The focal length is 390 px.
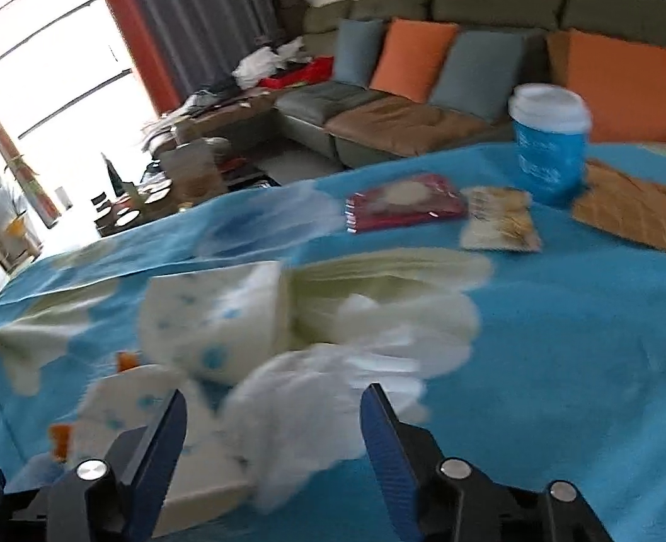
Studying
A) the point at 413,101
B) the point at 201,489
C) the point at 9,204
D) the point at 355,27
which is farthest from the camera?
the point at 9,204

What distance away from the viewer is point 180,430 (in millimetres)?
99

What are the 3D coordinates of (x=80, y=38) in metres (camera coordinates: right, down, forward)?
(-2.241, -2.290, 2.595)

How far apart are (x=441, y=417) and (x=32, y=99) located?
4182mm

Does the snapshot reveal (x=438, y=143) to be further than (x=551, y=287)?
Yes

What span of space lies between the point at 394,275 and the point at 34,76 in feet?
13.449

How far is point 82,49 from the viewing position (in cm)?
266.1

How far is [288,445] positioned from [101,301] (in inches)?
9.04

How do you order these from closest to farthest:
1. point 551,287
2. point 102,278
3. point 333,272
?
point 551,287 < point 333,272 < point 102,278

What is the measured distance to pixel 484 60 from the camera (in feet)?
3.827

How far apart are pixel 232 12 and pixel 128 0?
0.946 m

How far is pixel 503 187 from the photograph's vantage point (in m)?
0.255

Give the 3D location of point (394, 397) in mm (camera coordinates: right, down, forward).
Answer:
(27, 53, 157)

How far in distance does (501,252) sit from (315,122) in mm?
1665

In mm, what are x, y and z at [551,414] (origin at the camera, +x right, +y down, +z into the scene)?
(93, 56, 135)

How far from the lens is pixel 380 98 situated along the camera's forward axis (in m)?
1.598

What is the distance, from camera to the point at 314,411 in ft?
0.481

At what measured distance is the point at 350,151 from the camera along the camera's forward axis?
155.3 cm

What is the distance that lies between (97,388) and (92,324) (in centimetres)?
13.7

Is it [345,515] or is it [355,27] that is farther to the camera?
[355,27]

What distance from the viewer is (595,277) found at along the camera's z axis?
0.182m

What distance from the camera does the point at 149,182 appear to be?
1.188 metres
